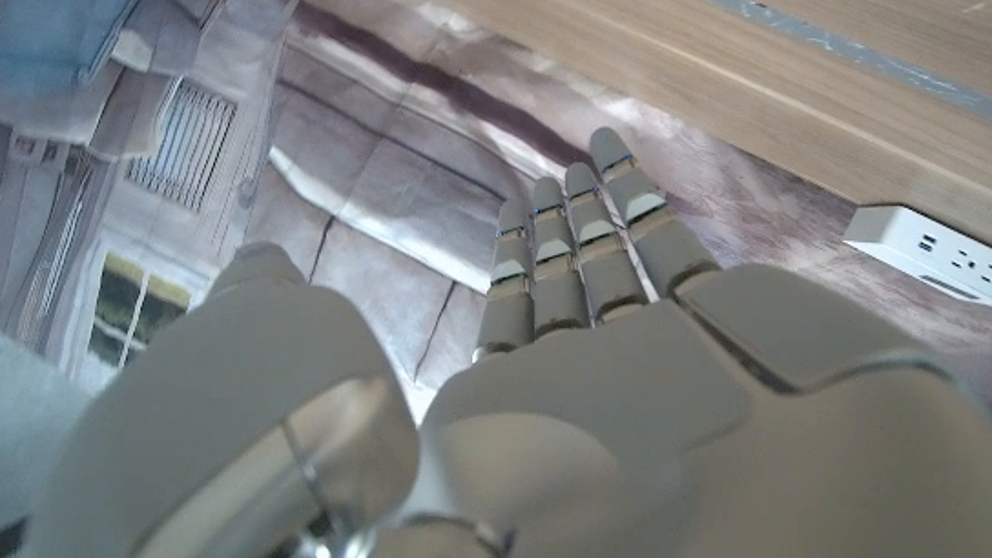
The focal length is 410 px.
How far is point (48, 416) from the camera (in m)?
1.05
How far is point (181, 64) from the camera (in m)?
0.67
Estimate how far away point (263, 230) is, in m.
0.58
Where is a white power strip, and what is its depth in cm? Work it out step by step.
Location: (890, 232)
Endpoints: (926, 281), (951, 228)
Size in the image = √((951 - 926)² + (281 - 228)²) = 59 px
Real size ≈ 5.8 cm
Distance = focal length · real size / size in the image = 410 · 5.8 / 59 = 40.3 cm
